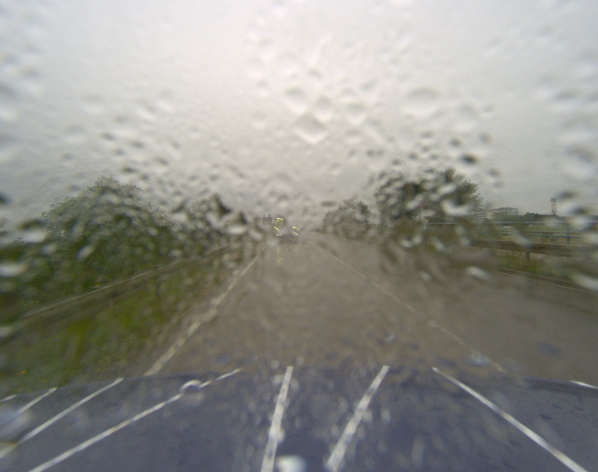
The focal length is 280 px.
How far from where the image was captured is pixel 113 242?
10.3 metres

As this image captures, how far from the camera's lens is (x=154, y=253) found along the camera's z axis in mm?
10092

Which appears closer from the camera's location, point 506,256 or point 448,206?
point 506,256

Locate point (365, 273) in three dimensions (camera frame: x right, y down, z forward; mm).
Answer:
(2120, 1197, 9256)

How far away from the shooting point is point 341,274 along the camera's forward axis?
912cm

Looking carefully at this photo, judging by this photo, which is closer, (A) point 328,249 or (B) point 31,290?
(B) point 31,290

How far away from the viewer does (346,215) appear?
63.7 m

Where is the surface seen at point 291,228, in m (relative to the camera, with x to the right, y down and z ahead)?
(-0.71, -0.65, 25.70)

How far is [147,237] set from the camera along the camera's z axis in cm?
1097

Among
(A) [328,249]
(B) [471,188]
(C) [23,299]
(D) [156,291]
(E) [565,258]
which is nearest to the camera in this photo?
(D) [156,291]

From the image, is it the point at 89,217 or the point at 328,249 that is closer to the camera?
the point at 89,217

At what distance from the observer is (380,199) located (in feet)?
110

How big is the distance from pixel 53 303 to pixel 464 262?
537 inches

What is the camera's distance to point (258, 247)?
20.1 metres

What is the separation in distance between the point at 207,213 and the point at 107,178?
46.8ft

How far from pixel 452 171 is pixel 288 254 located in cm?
1615

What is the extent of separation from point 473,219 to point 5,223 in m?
26.3

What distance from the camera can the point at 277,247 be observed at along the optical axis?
19422mm

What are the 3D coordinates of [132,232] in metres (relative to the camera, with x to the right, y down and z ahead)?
(-6.92, -0.15, 11.57)

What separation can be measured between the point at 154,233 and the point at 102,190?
2.76 meters

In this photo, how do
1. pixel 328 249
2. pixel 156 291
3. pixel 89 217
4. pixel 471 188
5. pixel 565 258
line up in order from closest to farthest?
1. pixel 156 291
2. pixel 565 258
3. pixel 89 217
4. pixel 328 249
5. pixel 471 188

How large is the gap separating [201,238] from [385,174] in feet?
73.0

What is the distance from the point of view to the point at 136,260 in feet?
31.9
